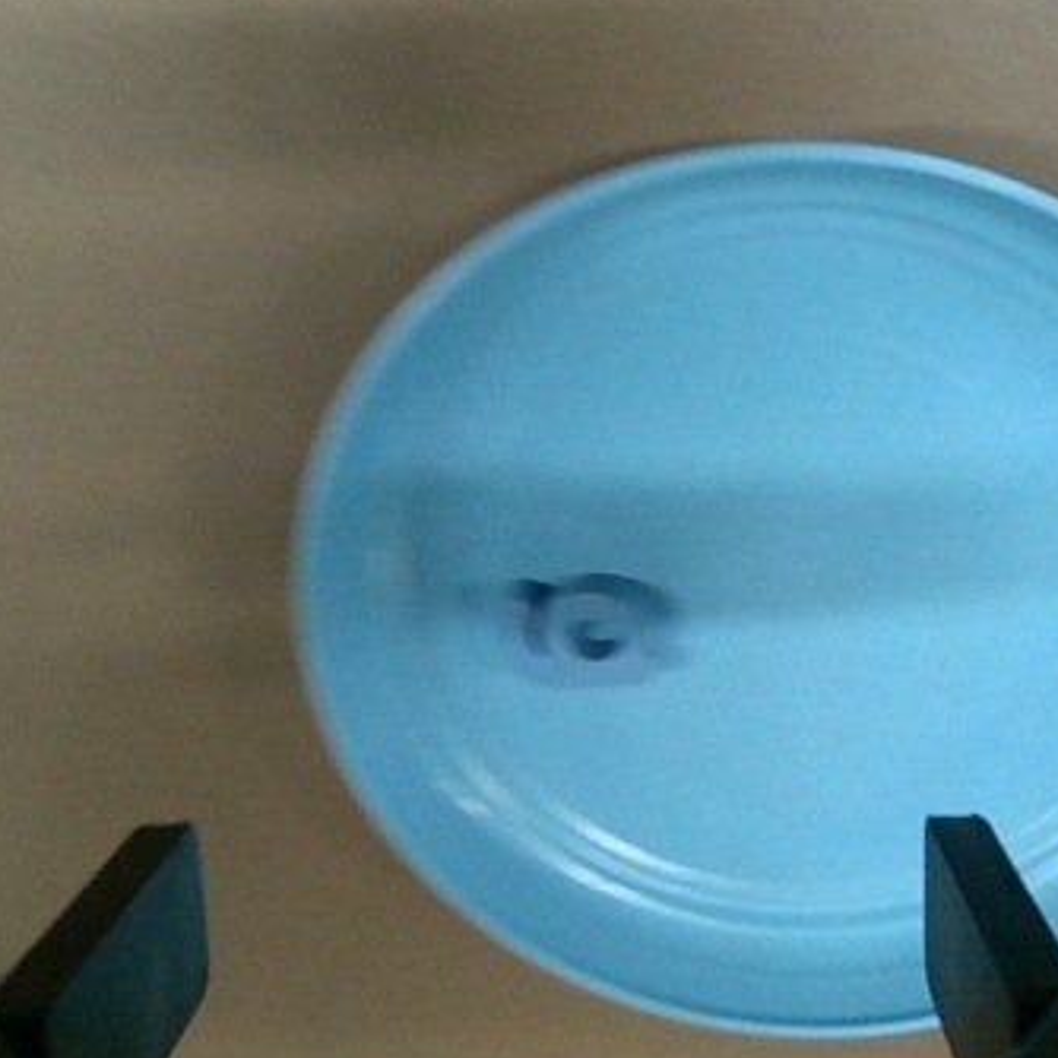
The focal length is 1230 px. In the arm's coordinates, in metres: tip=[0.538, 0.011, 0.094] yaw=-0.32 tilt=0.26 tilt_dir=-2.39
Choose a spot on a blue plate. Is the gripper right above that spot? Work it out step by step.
Blue plate: at (790, 502)
Where the gripper would land: (647, 519)
Offset right in the picture ≈ 0.030 m
Offset up in the picture ≈ 0.005 m
Picture right, in the arm's axes = (cos(yaw), sin(yaw)) = (cos(-0.32), sin(-0.32)) = (0.949, -0.315)
Picture up, in the arm's axes = (-sin(yaw), cos(yaw)) = (0.315, 0.949)
Move = offset right · picture right + offset up · picture up = 0.030 · (0.949, -0.315) + 0.005 · (0.315, 0.949) = (0.030, -0.005) m
New position = tip + move = (0.538, 0.011) + (0.030, -0.005) = (0.568, 0.006) m
Distance to move = √(0.030² + (-0.005)²) = 0.030 m
Lined up (within 0.02 m)? 0.030 ≥ 0.02, so no
